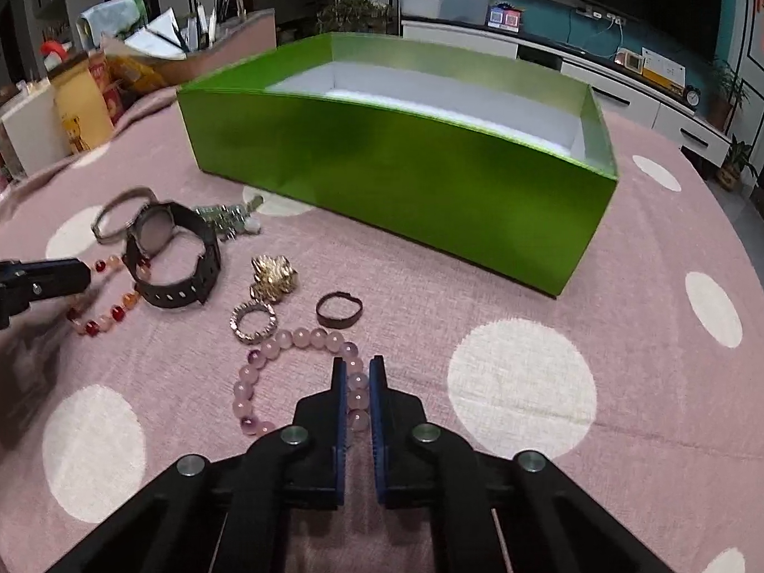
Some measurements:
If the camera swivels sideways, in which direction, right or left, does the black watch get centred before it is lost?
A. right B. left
B.
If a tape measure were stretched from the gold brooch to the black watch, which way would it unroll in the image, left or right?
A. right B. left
B.
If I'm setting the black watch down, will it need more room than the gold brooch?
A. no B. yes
B.
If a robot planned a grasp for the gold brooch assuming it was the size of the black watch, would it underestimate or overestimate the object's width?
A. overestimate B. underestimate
A.
